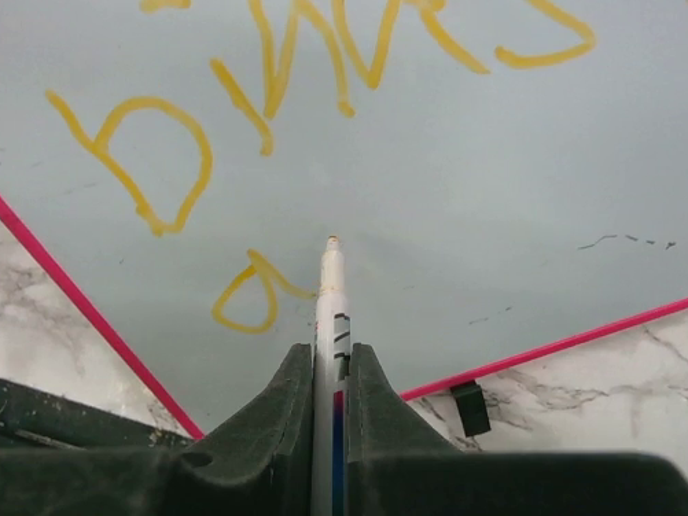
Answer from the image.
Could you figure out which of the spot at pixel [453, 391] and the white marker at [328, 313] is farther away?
The spot at pixel [453, 391] sits farther back.

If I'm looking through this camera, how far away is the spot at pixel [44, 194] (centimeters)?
I'd estimate 19.0 cm.

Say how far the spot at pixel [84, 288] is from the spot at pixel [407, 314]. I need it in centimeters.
Straight line: 13.1 cm.

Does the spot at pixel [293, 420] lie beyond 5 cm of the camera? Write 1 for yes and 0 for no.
1

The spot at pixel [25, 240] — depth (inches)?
7.8 in from the camera.

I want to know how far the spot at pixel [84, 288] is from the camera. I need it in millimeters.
Roughly 212 mm from the viewpoint.

